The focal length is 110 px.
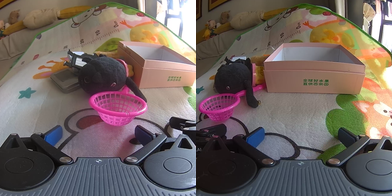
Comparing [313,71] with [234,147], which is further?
[313,71]

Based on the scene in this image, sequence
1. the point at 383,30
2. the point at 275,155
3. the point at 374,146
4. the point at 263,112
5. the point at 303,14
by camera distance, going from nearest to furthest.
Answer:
1. the point at 374,146
2. the point at 275,155
3. the point at 263,112
4. the point at 303,14
5. the point at 383,30

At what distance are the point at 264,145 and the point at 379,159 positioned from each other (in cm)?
13.4

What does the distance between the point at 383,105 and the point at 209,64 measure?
1.336 metres

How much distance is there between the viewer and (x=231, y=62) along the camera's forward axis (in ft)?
0.911

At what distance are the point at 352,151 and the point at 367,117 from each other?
0.140 meters

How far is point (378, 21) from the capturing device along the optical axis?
1851mm

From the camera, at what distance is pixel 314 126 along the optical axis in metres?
0.163

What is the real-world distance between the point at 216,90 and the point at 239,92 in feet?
0.354

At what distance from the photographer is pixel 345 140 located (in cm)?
10.6

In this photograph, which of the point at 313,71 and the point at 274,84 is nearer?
the point at 313,71

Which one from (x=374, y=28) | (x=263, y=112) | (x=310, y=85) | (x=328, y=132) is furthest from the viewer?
(x=374, y=28)

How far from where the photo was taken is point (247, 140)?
0.094 meters

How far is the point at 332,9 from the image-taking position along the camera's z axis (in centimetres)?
63.9

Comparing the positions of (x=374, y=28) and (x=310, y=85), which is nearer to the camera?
(x=310, y=85)

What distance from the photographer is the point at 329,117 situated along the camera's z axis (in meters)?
0.176

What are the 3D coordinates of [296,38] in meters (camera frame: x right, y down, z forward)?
(0.010, -0.278, 0.476)

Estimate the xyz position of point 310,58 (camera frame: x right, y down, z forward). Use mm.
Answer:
(57, -138, 371)

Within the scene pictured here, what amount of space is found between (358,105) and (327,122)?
8.3cm

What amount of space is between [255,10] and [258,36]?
2.204 feet

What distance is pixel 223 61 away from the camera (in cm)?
67.9

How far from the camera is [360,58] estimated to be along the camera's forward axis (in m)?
0.345

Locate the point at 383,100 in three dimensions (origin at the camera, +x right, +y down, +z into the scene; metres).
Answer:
(0.206, 0.003, 0.202)
